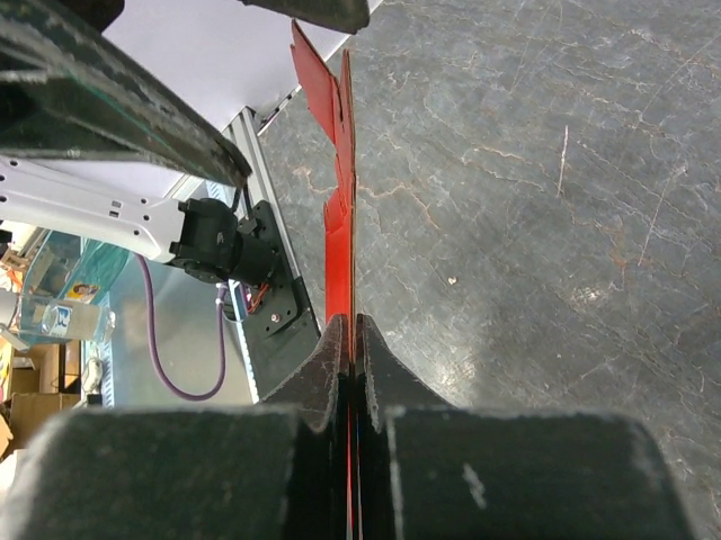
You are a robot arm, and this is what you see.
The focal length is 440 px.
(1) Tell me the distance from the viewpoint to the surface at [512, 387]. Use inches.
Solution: 14.6 inches
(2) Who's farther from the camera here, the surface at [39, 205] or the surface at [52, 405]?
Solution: The surface at [52, 405]
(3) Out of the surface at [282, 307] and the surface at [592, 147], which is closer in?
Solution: The surface at [592, 147]
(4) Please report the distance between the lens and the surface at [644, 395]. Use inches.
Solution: 12.3 inches
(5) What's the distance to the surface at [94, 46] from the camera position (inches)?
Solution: 3.0 inches
